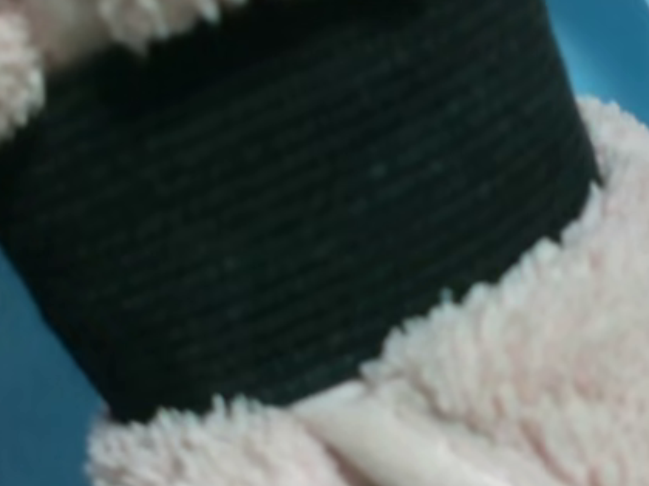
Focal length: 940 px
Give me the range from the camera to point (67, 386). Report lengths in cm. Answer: Close to 18.3cm.
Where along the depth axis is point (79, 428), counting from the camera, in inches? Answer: Roughly 7.2in from the viewpoint.
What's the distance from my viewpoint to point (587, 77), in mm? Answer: The camera is 235mm from point (587, 77).
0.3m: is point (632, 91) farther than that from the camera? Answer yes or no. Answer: No.
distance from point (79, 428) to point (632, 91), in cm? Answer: Around 15.1cm.
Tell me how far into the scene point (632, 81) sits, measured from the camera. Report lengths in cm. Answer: Around 23.0cm.
